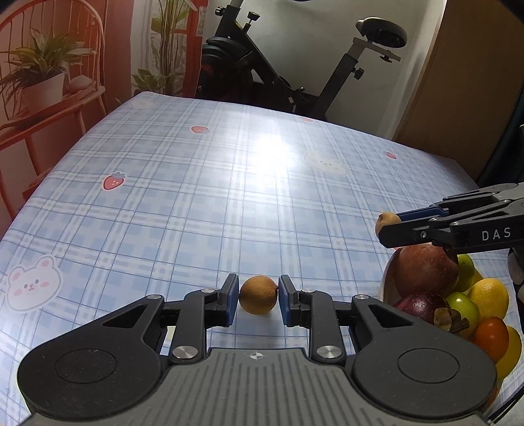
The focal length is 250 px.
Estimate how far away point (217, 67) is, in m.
0.937
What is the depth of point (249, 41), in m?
0.840
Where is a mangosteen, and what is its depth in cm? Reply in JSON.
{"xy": [422, 302], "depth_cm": 13.0}
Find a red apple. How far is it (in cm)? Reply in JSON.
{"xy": [424, 270], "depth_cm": 15.0}
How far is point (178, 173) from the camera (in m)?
0.253
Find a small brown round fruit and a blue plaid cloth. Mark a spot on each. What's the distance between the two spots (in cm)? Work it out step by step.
Small brown round fruit: pixel (258, 294), depth ≈ 13.1 cm
Blue plaid cloth: pixel (212, 196), depth ≈ 24.0 cm
Difference across the image ≈ 8.0 cm
Depth difference = 24.0 - 13.1 = 10.9 cm
Distance = sqrt(difference across the image^2 + depth difference^2) = sqrt(8.0^2 + 10.9^2) = 13.5 cm
